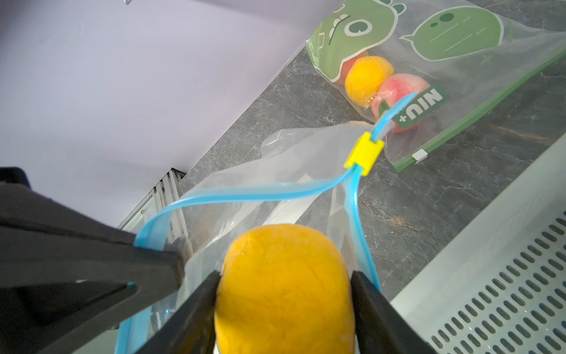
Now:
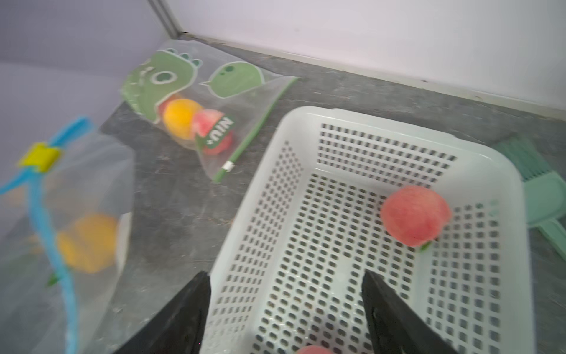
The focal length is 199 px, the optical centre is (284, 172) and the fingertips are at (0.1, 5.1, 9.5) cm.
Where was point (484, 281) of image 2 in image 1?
out of view
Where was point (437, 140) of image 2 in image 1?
out of view
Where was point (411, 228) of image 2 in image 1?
out of view
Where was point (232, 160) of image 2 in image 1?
[427, 150]
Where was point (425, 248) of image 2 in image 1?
out of view
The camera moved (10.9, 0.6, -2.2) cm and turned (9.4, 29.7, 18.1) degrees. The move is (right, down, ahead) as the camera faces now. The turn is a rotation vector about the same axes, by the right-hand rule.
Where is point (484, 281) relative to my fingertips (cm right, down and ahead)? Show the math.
In image 1: out of view, so can't triangulate
Estimated depth ~ 19.0 cm
Right of the camera ~ 19.2 cm
Down from the camera ~ 9.8 cm
Offset = (right, down, depth) - fingertips = (19.2, 9.8, 19.0) - (0.1, 5.1, 9.5) = (19.1, 4.7, 9.5) cm
Between the fingers? no
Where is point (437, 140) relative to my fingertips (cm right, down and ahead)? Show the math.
In image 1: out of view, so can't triangulate
Estimated depth ~ 23.0 cm
Right of the camera ~ 17.7 cm
Down from the camera ~ -3.4 cm
Offset = (right, down, depth) - fingertips = (17.7, -3.4, 23.0) - (0.1, 5.1, 9.5) = (17.6, -8.5, 13.5) cm
Between the fingers? no
